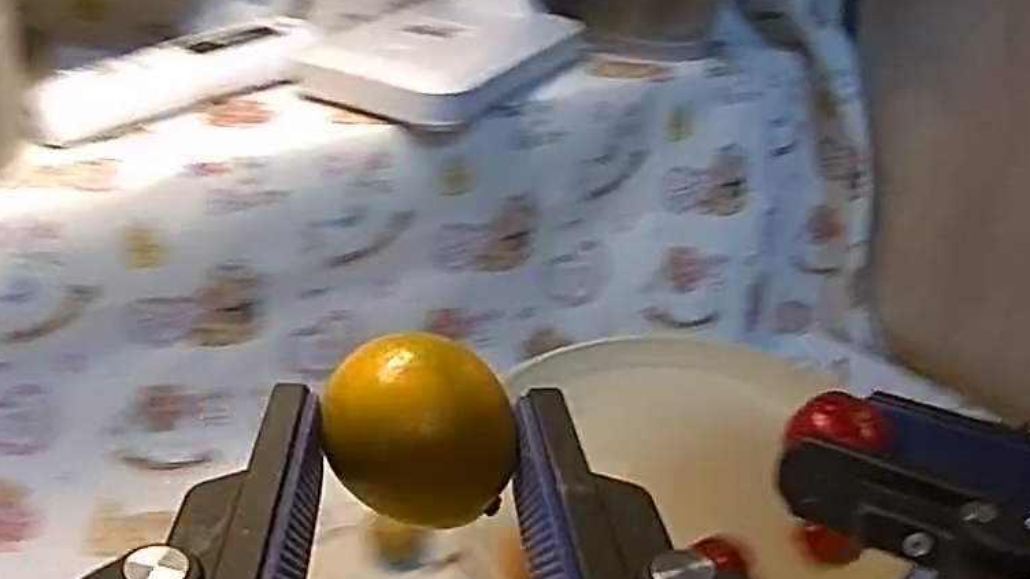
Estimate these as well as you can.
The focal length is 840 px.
measured depth of the orange located at 414,418: 110 mm
the orange located at 414,418 grip opening: 27 mm
depth reading for the plate: 366 mm
